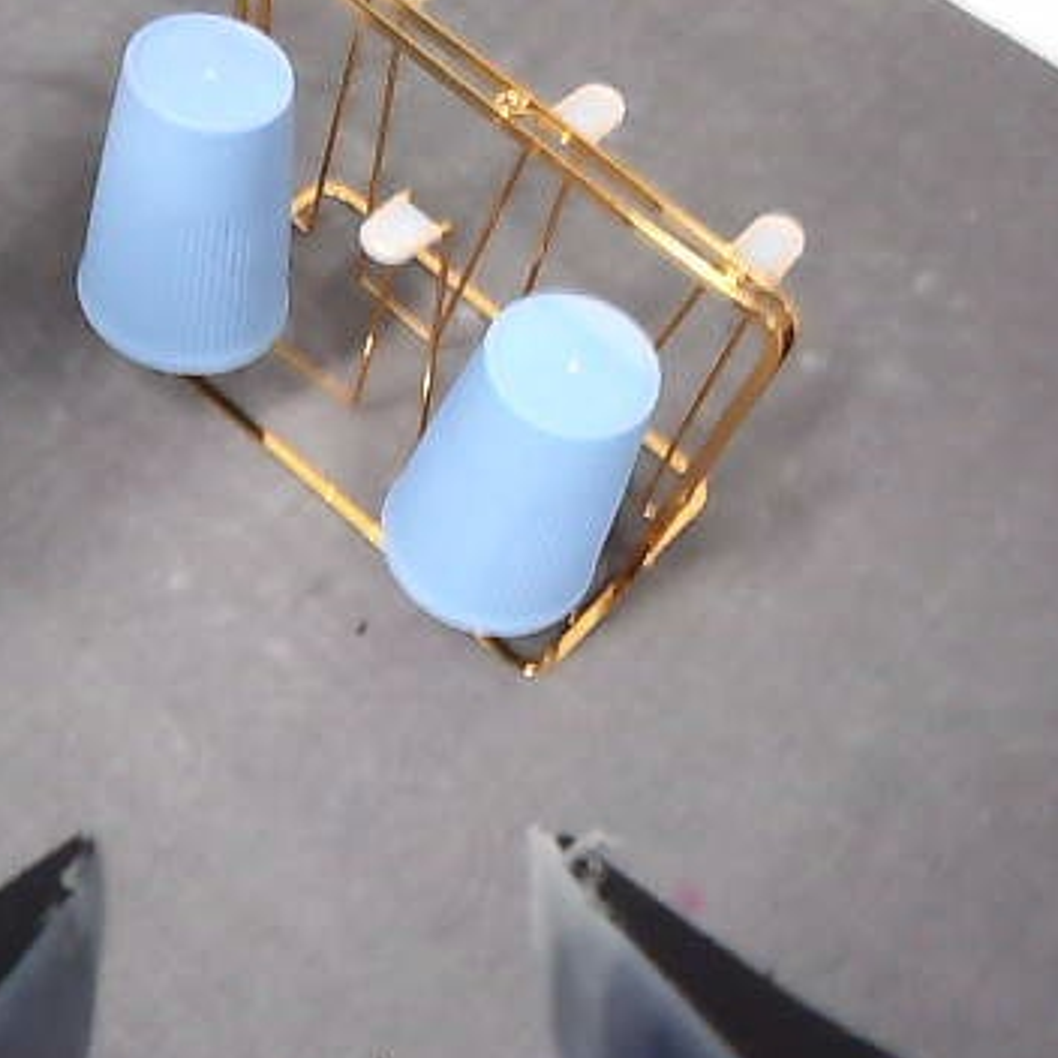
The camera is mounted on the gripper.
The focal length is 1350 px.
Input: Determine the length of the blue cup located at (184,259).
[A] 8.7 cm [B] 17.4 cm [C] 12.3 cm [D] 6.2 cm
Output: C
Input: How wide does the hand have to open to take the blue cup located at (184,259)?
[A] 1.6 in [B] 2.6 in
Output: B
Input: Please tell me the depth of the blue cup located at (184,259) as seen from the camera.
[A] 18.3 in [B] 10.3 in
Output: A
